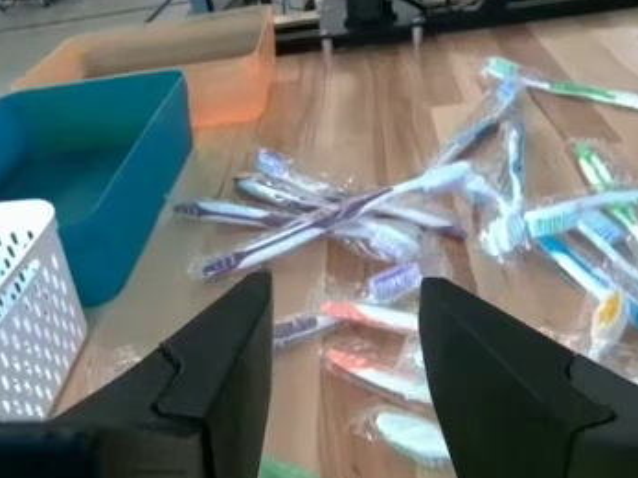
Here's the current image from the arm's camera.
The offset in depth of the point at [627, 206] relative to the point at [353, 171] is -123 mm.
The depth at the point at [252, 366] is 83 mm.
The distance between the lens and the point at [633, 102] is 490 mm.
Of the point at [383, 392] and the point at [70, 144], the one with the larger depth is the point at [70, 144].
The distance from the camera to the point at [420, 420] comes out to 270 mm.
